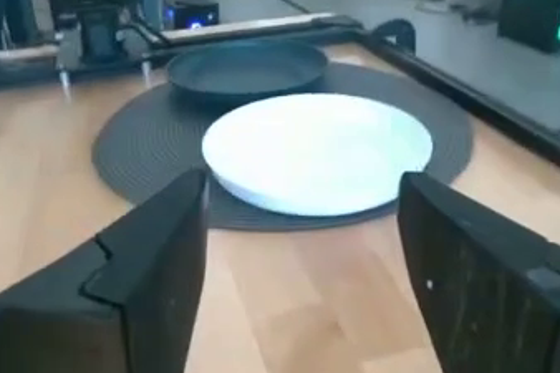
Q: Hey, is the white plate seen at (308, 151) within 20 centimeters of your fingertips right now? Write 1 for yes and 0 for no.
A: 0
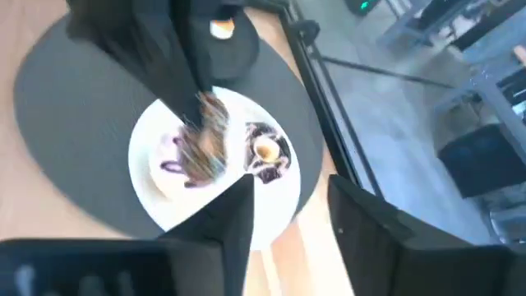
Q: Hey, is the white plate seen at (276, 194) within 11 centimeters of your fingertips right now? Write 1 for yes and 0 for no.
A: 0
